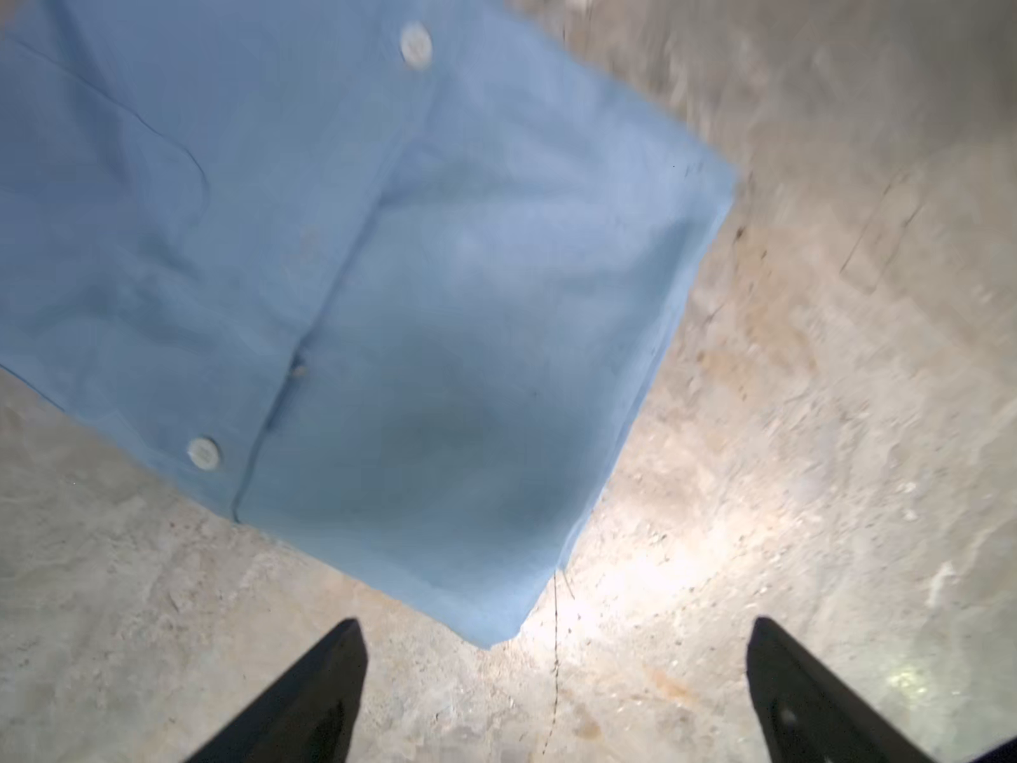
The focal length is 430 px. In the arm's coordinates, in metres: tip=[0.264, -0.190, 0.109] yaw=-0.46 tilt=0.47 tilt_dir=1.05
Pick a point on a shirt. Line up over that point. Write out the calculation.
Shirt: at (349, 265)
Going straight down, the gripper lands at: (545, 532)
Gap right in the image ≈ -0.071 m
Gap up in the image ≈ 0.094 m
Image right, in the arm's axes = (cos(yaw), sin(yaw)) = (cos(-0.46), sin(-0.46)) = (0.896, -0.444)
Image up, in the arm's axes = (-sin(yaw), cos(yaw)) = (0.444, 0.896)
Move = gap right * image right + gap up * image up = -0.071 * (0.896, -0.444) + 0.094 * (0.444, 0.896) = (-0.022, 0.116) m
Goal = tip + move = (0.264, -0.190) + (-0.022, 0.116) = (0.242, -0.074) m
Distance to move = sqrt((-0.022)^2 + 0.116^2) = 0.118 m
Lined up before the move (within 0.02 m)? 0.118 >= 0.02, so no
